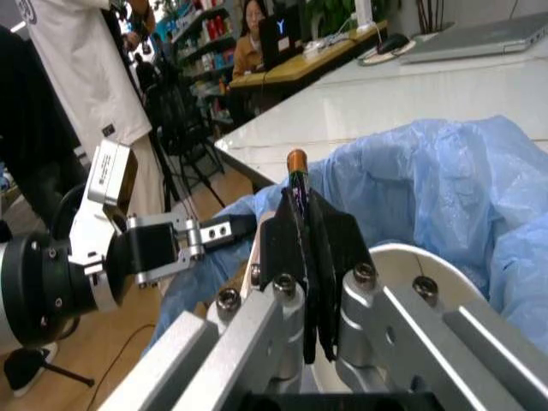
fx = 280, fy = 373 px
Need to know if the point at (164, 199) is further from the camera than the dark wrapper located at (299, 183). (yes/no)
yes

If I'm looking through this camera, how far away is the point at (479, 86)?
53.2 centimeters

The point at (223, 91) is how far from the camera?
312.4 centimeters

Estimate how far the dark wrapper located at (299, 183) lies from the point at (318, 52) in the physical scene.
179.7 centimeters

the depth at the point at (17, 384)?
161.6 centimeters

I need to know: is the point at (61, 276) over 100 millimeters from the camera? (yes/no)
yes

